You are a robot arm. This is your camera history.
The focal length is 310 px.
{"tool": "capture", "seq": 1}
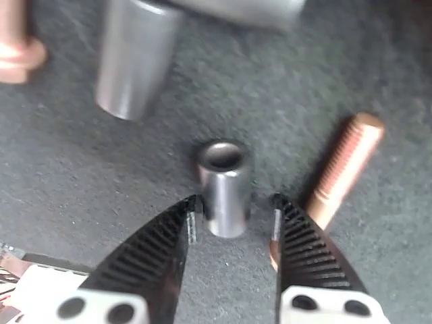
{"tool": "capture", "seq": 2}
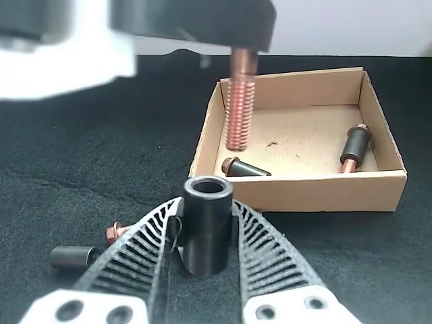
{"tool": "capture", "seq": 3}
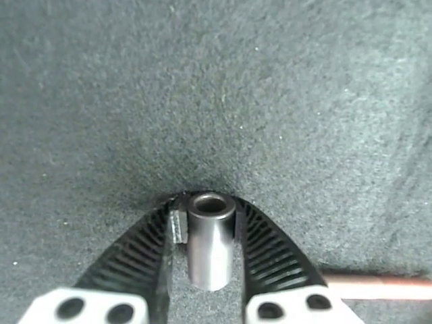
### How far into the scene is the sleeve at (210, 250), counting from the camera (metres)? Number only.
0.118

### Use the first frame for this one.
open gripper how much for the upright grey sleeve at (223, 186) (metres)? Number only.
0.020

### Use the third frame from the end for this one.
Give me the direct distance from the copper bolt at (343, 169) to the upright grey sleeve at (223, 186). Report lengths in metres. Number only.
0.043

